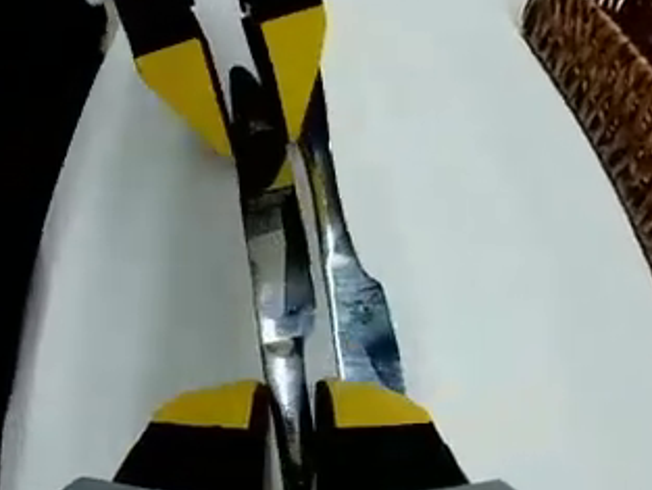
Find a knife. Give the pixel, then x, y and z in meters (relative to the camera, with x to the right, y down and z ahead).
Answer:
(278, 270), at (-0.016, 0.008, 0.148)

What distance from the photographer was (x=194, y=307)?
0.143m

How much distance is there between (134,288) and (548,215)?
16.2 centimetres

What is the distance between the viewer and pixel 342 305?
0.144m

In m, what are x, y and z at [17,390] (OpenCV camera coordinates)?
(-0.107, 0.057, 0.123)

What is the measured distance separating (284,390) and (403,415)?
0.143 ft

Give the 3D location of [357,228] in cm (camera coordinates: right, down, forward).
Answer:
(1.1, -0.6, 16.0)

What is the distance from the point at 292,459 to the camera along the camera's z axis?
0.111 m

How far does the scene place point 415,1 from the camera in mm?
237

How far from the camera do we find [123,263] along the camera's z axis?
0.150 meters

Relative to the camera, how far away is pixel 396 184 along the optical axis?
0.169m

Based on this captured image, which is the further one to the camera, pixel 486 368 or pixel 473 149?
pixel 473 149

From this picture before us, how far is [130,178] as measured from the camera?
0.169m

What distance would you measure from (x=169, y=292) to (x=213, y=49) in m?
0.138

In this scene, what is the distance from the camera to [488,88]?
199 mm

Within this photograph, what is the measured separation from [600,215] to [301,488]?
0.156m

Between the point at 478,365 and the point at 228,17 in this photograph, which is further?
the point at 228,17

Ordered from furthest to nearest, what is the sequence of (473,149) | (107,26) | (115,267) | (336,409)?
(107,26) → (473,149) → (115,267) → (336,409)
